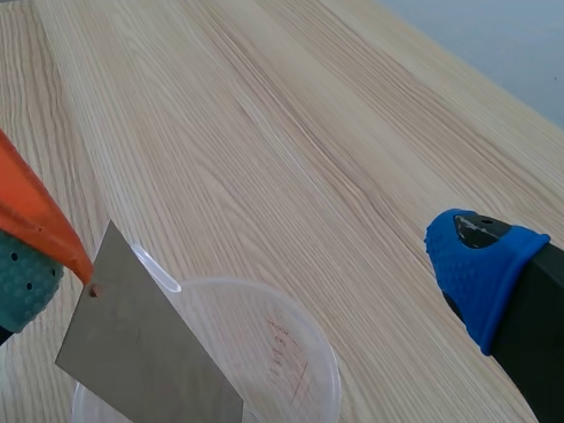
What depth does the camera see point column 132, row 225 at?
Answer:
Point column 132, row 225 sits about 32.9 centimetres away.
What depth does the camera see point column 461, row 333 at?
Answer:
Point column 461, row 333 sits about 27.7 centimetres away.
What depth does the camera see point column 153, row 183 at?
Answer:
Point column 153, row 183 sits about 35.7 centimetres away.
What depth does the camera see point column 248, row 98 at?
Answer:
Point column 248, row 98 sits about 44.2 centimetres away.
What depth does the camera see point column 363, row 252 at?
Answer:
Point column 363, row 252 sits about 31.7 centimetres away.
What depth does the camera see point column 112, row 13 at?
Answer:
Point column 112, row 13 sits about 53.9 centimetres away.
